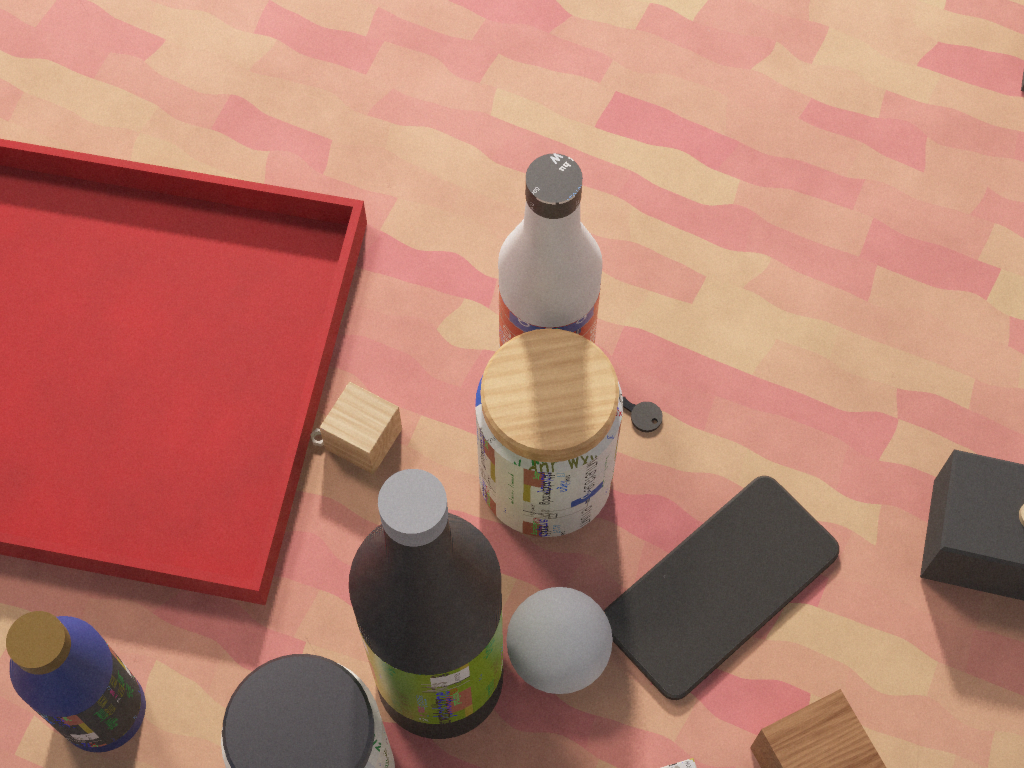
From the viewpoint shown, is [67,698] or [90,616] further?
[90,616]

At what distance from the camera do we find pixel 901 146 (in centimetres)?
114.9

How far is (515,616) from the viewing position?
965mm

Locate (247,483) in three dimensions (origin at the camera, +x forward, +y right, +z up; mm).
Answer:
(1044, -166, -62)

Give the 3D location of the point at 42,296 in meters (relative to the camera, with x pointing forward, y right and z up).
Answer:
(1.098, -0.310, 0.058)

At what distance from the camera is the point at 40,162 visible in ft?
3.689

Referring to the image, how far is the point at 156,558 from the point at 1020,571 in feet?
1.699

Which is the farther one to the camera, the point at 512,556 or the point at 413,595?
the point at 512,556

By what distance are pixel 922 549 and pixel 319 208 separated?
44.7 cm

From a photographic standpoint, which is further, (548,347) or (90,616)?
(90,616)

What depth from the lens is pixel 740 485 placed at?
1046 millimetres

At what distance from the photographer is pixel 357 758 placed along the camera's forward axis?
0.843 metres

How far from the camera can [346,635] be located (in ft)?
3.302

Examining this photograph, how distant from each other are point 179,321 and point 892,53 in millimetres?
532

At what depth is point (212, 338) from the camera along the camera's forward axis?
3.560 ft

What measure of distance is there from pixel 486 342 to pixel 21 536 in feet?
1.032

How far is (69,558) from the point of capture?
3.295 feet
